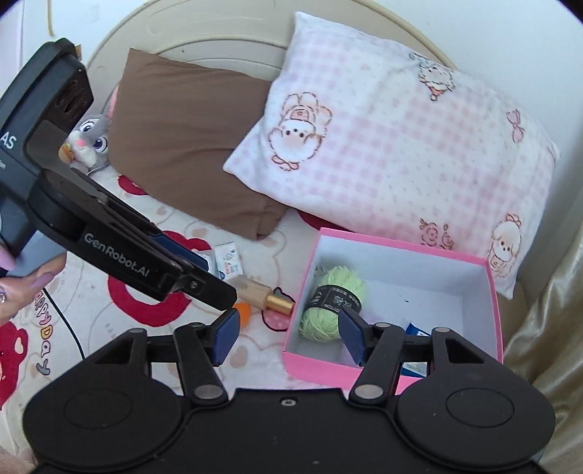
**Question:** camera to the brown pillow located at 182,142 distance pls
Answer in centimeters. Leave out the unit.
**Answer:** 54.9

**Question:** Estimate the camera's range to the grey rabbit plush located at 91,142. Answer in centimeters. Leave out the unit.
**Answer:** 64.7

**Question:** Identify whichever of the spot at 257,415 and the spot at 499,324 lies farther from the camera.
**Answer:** spot at 499,324

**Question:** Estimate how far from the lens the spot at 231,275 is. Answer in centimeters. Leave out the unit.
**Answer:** 47.1

